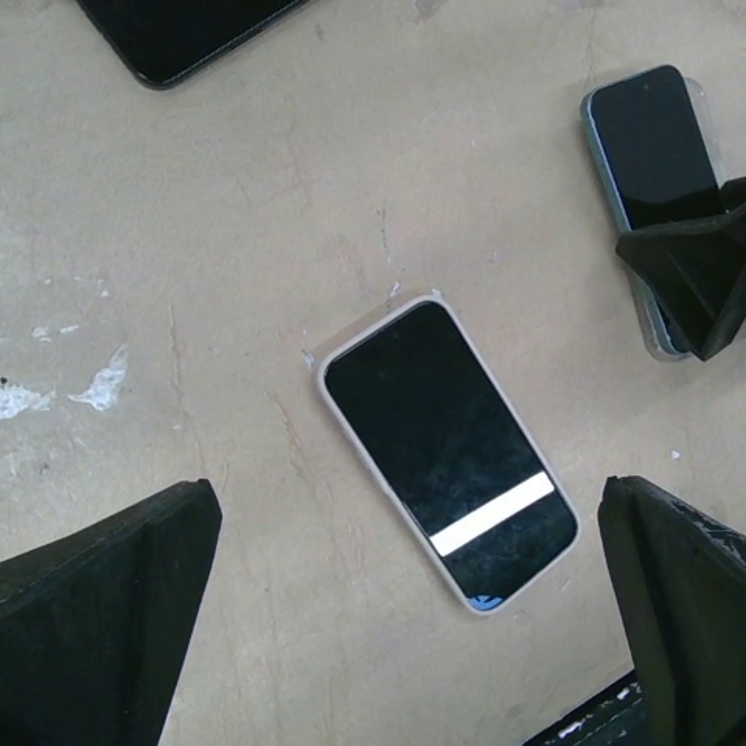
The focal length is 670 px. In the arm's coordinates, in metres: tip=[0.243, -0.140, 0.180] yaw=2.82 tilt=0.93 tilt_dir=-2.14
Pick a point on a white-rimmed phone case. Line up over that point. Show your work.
White-rimmed phone case: at (425, 299)
Spot straight below the gripper: (311, 453)
Error right in the image: about 0.051 m
Error up in the image: about 0.073 m
Image right, in the arm's axes = (cos(yaw), sin(yaw)) = (cos(2.82), sin(2.82)) = (-0.949, 0.316)
Image up, in the arm's axes = (-sin(yaw), cos(yaw)) = (-0.316, -0.949)
Move = error right * image right + error up * image up = 0.051 * (-0.949, 0.316) + 0.073 * (-0.316, -0.949) = (-0.071, -0.053) m
New position = tip + move = (0.243, -0.140) + (-0.071, -0.053) = (0.172, -0.193) m
Length of the move = sqrt((-0.071)^2 + (-0.053)^2) = 0.089 m
Lined up before the move (within 0.02 m)? 0.089 >= 0.02, so no
